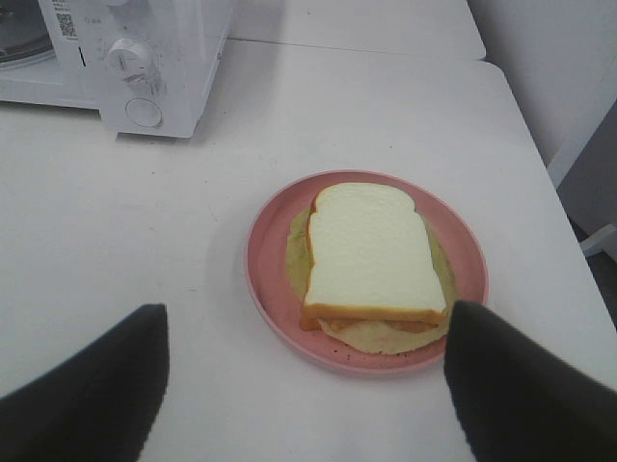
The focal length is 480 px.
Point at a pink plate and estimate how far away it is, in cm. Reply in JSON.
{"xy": [277, 303], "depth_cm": 41.1}
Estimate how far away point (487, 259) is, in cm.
46.3
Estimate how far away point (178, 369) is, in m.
0.37
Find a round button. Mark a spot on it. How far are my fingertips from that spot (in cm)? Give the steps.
Where the fingertips would meet: at (308, 337), depth: about 12.0 cm
Round button: at (142, 111), depth: about 49.4 cm
Forward = object depth - fingertip depth = 49.4 - 12.0 = 37.4 cm
Right of the fingertips: about -16.9 cm
Down from the fingertips: about -13.5 cm
Straight-line distance = sqrt(forward^2 + right^2 + down^2) = sqrt(37.4^2 + (-16.9)^2 + (-13.5)^2) = 43.2 cm
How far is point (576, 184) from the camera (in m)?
1.36
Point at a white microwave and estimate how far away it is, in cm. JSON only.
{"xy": [133, 60], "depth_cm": 43.2}
